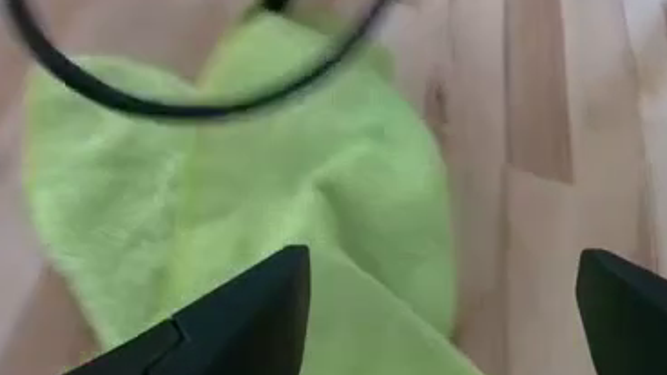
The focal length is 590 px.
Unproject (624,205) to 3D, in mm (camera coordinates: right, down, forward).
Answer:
(156, 10, 300)

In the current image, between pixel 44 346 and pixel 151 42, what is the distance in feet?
0.49

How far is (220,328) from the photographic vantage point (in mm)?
74

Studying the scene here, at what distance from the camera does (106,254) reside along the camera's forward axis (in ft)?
0.76

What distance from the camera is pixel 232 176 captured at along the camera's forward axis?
25.3cm

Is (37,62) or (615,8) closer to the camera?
(37,62)

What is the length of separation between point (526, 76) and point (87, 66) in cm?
23.5

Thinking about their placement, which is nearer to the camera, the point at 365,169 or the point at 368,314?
the point at 368,314

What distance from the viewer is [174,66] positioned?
289mm

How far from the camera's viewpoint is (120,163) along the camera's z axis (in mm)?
255

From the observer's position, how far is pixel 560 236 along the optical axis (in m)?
0.28

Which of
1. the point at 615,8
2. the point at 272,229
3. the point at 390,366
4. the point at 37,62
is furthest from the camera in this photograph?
the point at 615,8

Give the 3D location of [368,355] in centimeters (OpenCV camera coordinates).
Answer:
(1.3, 6.0, 21.1)

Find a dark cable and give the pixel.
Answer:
[93, 82]

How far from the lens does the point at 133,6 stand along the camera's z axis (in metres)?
0.30

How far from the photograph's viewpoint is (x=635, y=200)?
0.30 meters

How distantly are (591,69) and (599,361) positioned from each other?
1.020ft

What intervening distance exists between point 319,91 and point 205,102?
0.05 meters
